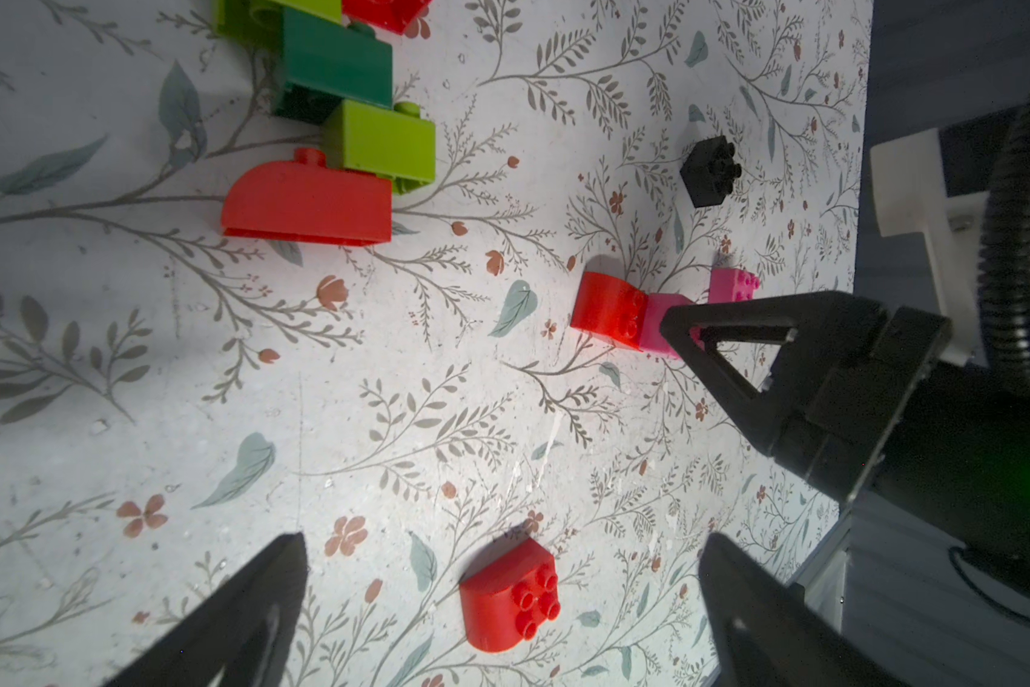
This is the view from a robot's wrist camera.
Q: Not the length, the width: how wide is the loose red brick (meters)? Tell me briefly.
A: My estimate is 0.052 meters.
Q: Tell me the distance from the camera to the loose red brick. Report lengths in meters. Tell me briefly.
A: Looks like 0.199 meters.
